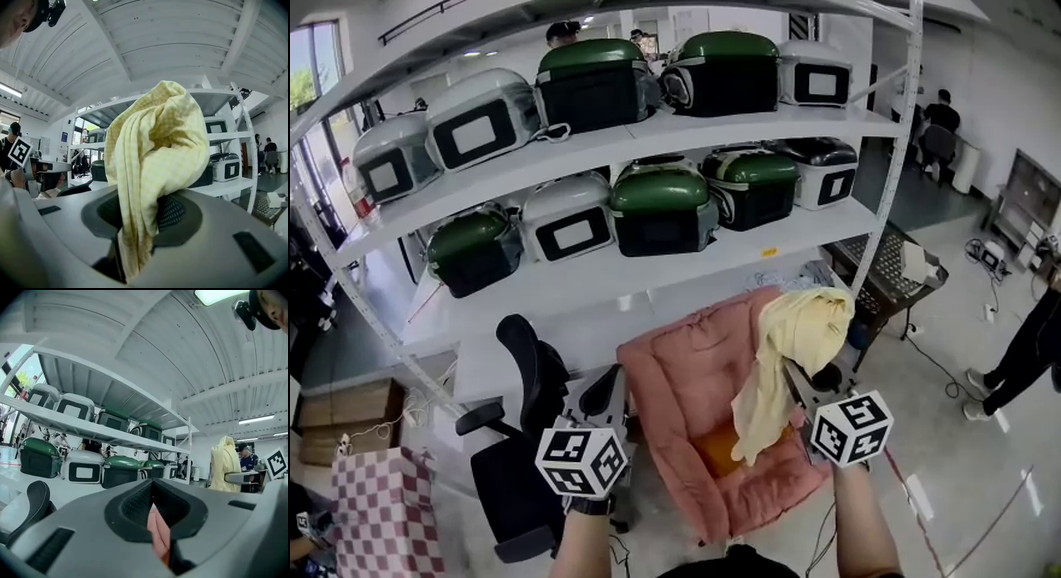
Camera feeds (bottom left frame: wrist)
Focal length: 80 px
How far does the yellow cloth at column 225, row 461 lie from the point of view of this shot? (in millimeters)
167 millimeters.
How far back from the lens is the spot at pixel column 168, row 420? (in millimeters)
1121 millimeters.
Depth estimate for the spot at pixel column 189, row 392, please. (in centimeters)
166.9 centimeters.
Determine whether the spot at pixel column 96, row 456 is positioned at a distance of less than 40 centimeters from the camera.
No.
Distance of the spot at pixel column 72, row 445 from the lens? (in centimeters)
315.5 centimeters.
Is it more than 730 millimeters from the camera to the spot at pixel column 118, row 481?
No.
